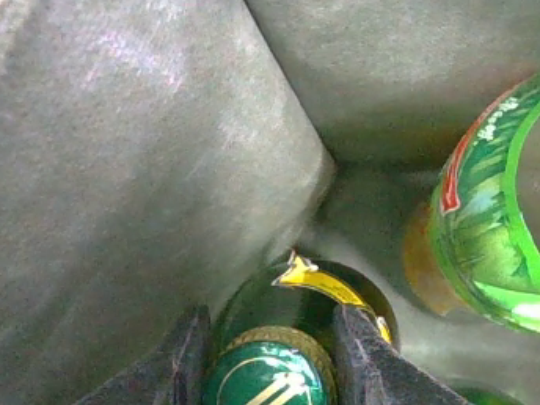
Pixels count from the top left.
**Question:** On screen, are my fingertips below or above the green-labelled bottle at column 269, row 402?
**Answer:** above

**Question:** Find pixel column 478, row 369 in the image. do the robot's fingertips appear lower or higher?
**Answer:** higher

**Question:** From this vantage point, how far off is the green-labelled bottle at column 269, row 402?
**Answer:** 10.9cm

